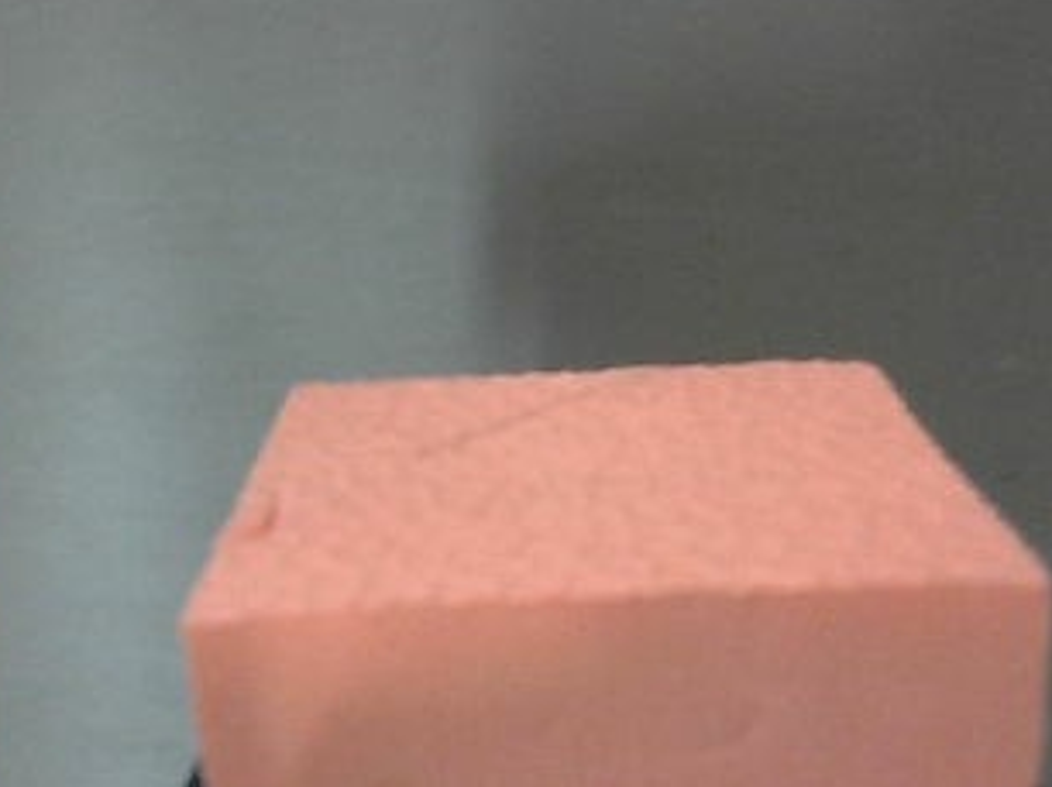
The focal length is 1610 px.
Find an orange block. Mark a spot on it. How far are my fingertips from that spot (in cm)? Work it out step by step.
Where the fingertips would meet: pixel (594, 746), depth ~ 15.9 cm
Orange block: pixel (623, 689), depth ~ 11.6 cm
Ahead = object depth - fingertip depth = 11.6 - 15.9 = -4.3 cm
Right of the fingertips ~ -0.1 cm
Down from the fingertips ~ -1.5 cm
Total distance = sqrt(ahead**2 + right**2 + down**2) = sqrt((-4.3)**2 + (-0.1)**2 + (-1.5)**2) = 4.6 cm
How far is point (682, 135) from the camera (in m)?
0.236
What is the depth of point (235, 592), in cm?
11.8
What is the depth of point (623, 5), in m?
0.233
